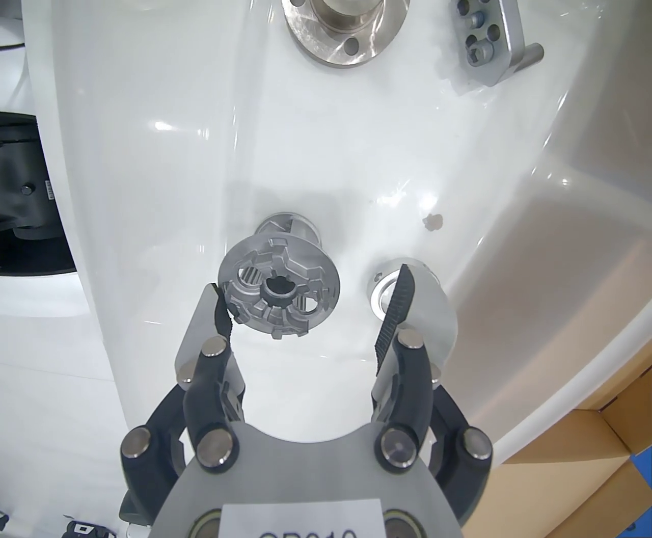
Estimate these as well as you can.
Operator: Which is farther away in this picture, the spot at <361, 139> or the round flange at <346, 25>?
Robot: spot at <361, 139>
